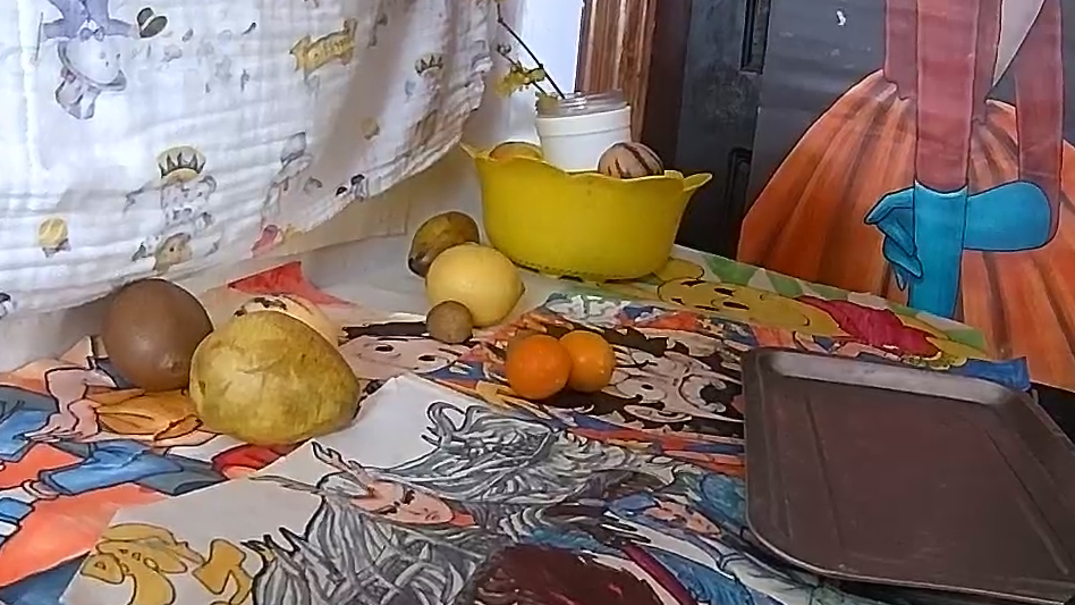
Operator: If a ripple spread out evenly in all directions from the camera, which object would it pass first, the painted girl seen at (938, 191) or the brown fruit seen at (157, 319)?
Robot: the brown fruit
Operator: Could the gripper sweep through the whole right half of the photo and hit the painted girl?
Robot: yes
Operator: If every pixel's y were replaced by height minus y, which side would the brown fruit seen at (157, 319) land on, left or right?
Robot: left
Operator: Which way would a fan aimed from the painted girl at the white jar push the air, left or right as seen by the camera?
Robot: left
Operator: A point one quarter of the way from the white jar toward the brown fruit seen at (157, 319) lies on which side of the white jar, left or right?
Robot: left
